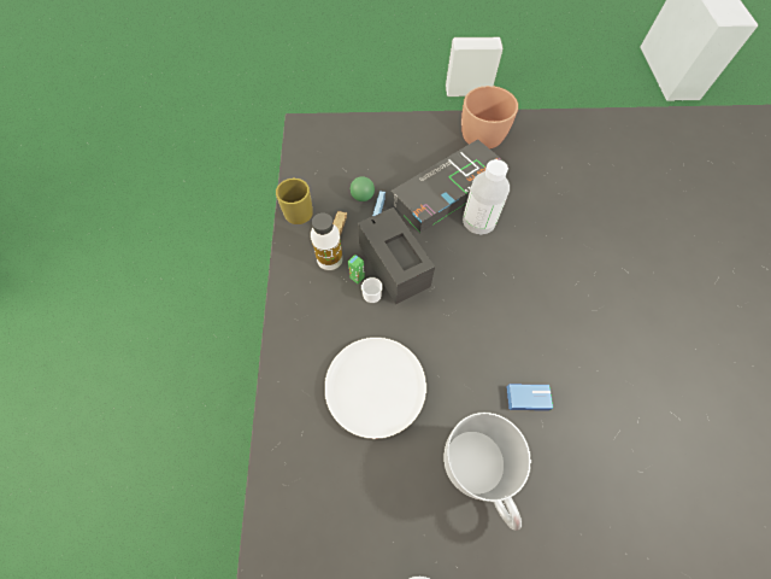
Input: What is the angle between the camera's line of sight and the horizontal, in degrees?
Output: 63
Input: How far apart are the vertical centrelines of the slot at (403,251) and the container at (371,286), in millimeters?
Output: 62
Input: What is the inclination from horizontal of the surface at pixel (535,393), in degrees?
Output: 0
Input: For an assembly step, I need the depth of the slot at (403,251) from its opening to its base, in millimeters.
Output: 10
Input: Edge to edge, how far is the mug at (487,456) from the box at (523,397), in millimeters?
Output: 45
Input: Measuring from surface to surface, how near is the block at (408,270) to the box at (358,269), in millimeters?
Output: 21
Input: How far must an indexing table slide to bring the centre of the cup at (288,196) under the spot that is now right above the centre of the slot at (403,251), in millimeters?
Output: 216
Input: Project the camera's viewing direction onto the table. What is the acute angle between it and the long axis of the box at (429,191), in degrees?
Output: 52
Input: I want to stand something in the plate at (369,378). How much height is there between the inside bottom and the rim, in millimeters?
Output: 9
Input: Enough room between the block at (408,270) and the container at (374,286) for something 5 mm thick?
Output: yes
